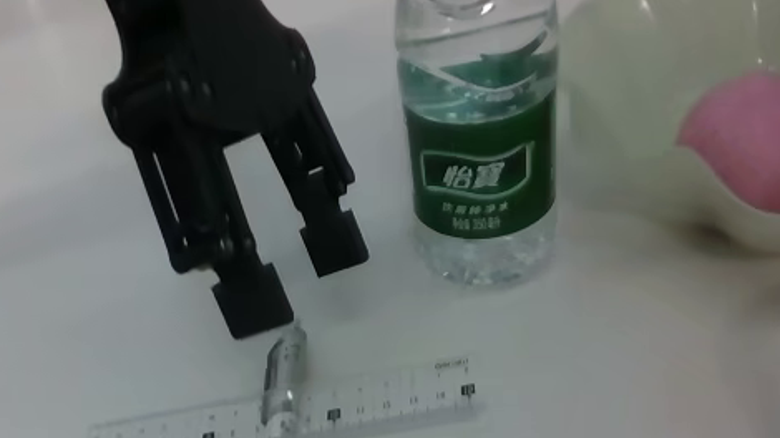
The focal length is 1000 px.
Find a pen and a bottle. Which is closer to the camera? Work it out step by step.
Pen: at (284, 375), depth ≈ 39.7 cm
Bottle: at (477, 29), depth ≈ 35.0 cm
Depths: 35.0 < 39.7
Answer: bottle
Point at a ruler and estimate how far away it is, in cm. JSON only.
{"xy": [362, 405], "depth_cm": 38.0}
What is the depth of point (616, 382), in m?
0.377
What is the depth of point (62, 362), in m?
0.442
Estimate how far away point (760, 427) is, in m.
0.350
